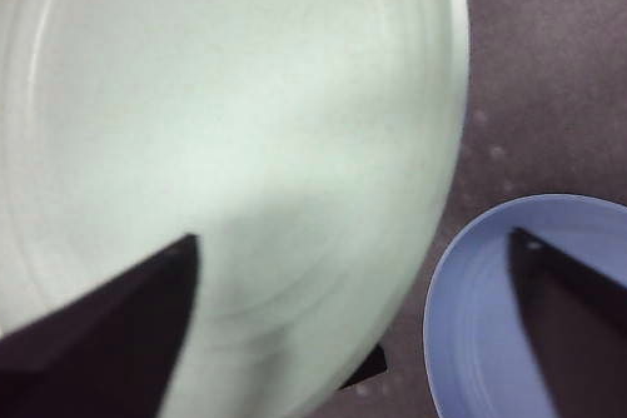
Quick sanity check: is the blue plate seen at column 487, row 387 closer than 20 inches to the end effector tips? (yes/no)
Yes
